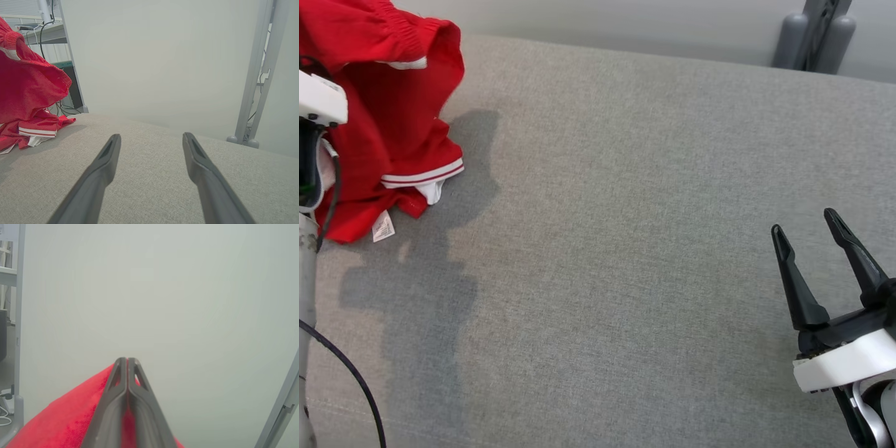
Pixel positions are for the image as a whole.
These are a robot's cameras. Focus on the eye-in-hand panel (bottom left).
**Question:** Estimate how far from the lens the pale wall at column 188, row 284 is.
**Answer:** 555 millimetres

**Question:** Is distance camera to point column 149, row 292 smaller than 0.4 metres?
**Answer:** No

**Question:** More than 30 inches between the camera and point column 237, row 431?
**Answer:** No

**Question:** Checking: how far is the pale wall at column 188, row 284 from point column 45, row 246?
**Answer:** 479 millimetres

